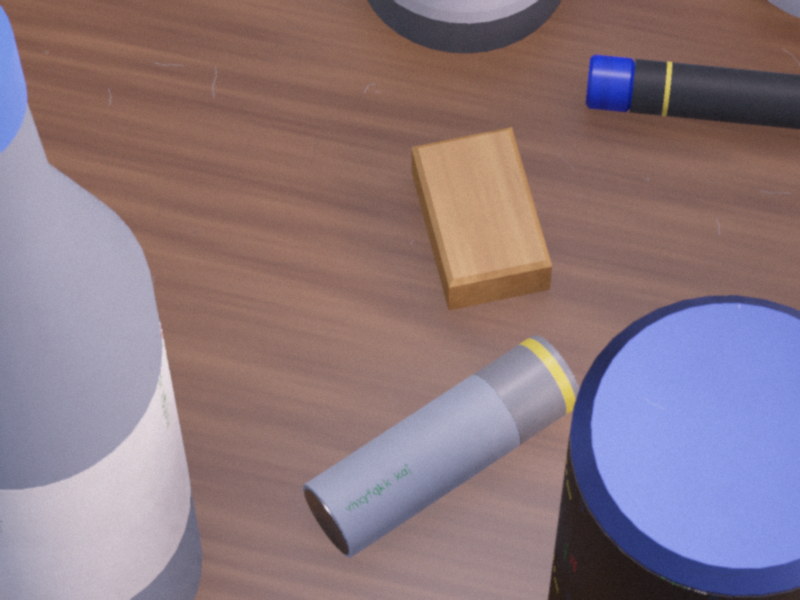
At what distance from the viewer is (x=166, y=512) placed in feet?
1.893

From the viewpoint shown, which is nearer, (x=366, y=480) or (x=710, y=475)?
(x=710, y=475)

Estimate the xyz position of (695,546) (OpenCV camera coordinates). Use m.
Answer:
(0.058, 0.048, 0.510)

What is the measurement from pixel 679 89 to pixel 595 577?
18.7 centimetres

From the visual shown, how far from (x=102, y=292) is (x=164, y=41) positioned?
223 mm

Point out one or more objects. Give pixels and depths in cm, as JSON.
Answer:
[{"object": "battery", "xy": [441, 445], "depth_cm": 63.1}]

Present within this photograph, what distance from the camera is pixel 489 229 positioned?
0.664 metres

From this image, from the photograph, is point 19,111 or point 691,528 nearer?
point 19,111

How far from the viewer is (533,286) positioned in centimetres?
66.8

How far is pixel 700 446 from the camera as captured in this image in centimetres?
52.0

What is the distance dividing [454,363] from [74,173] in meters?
0.114

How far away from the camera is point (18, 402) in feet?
1.628

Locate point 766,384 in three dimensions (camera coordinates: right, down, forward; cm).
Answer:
(7.4, 1.7, 52.6)

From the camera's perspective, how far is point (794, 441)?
0.520 meters

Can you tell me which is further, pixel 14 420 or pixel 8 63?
pixel 14 420

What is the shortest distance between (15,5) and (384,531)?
189 millimetres

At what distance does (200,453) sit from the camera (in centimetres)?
65.3

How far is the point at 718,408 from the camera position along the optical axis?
523 mm
